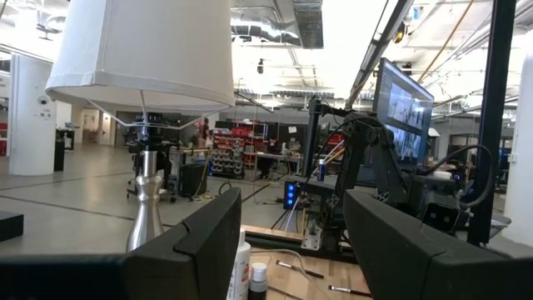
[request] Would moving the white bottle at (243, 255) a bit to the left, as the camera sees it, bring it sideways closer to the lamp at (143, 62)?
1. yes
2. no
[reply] 1.
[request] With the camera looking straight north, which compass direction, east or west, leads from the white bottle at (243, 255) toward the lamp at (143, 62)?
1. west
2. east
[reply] 1.
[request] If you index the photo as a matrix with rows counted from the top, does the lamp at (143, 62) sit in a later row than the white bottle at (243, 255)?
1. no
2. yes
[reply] 1.
